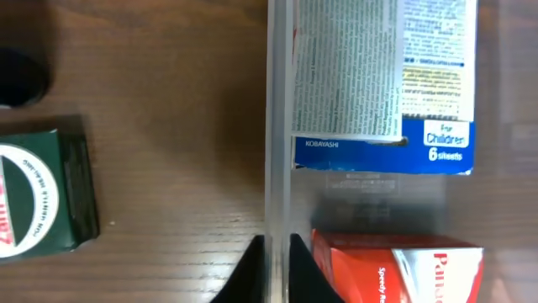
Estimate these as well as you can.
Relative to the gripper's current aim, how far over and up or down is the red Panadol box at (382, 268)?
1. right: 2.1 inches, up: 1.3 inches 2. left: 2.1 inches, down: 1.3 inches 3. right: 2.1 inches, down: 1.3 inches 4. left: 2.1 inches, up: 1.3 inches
3
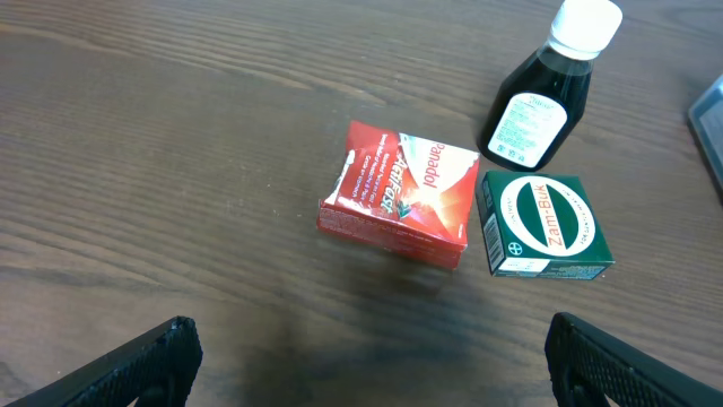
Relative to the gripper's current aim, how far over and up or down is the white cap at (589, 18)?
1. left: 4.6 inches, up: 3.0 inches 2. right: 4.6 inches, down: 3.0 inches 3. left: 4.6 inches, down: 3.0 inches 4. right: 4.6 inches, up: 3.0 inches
4
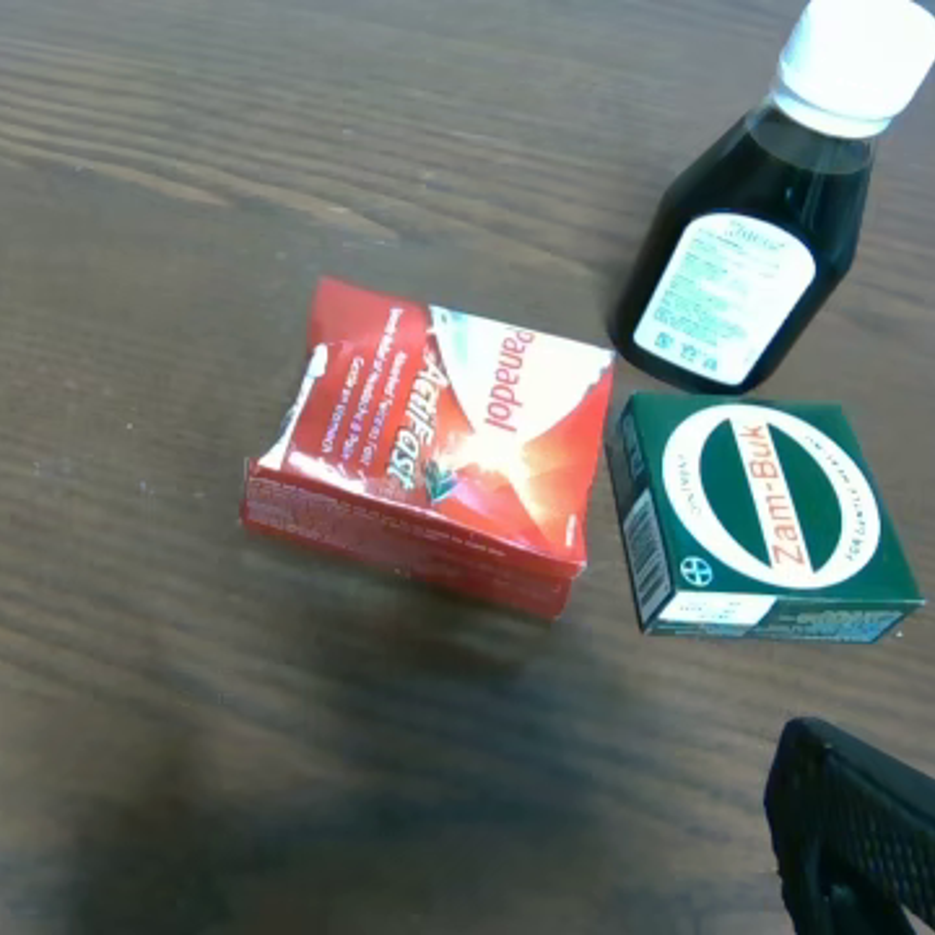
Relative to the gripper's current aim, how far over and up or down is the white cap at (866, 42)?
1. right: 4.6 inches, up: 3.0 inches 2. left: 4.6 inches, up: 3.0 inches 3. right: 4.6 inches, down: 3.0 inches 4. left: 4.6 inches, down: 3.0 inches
1
